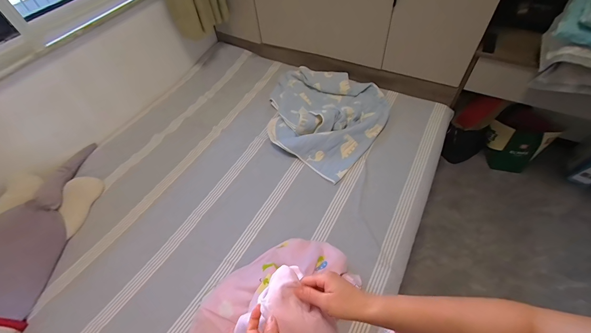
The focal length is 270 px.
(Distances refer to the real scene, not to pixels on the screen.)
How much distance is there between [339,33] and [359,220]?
0.912m

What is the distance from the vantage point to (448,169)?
1.517 metres

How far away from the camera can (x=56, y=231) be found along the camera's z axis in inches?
39.43

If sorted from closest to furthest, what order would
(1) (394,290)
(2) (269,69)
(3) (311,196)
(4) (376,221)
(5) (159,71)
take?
(1) (394,290) < (4) (376,221) < (3) (311,196) < (5) (159,71) < (2) (269,69)

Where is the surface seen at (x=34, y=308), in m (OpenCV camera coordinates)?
(-0.875, 0.476, 0.916)

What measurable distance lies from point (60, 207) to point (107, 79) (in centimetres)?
60.2

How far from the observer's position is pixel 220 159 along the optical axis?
130.1 cm

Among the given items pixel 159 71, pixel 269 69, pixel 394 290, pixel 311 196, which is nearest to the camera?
pixel 394 290

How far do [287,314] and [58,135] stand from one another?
1.353 metres

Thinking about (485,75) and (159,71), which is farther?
(159,71)

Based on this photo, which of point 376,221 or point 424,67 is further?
point 424,67

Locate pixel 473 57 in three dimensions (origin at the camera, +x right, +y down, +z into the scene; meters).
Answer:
(0.728, -0.447, 1.119)

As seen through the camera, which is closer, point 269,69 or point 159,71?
point 159,71

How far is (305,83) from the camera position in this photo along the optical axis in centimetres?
141.6

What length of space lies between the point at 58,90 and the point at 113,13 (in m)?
0.401

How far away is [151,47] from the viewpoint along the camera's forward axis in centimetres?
133.4

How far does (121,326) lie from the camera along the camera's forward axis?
0.894 metres

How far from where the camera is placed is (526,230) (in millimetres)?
1377

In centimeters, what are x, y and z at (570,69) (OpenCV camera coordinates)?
(91.4, -32.3, 90.7)

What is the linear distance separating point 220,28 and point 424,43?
1.138 metres

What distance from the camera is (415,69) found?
131.8cm

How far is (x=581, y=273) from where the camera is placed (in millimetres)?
1249

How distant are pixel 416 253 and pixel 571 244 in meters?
0.750
